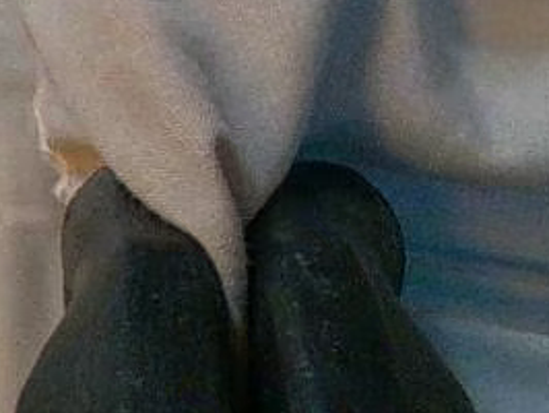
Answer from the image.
I want to know how far the surface at column 294, row 279 is from the camera. Use centimeters.
Approximately 6.7 cm
From where this photo was taken, how far away is the surface at column 259, row 232 (centimeters)?
Approximately 7.4 cm
Which one is farther, camera-wise: the surface at column 38, row 184 or the surface at column 240, row 184?
The surface at column 38, row 184
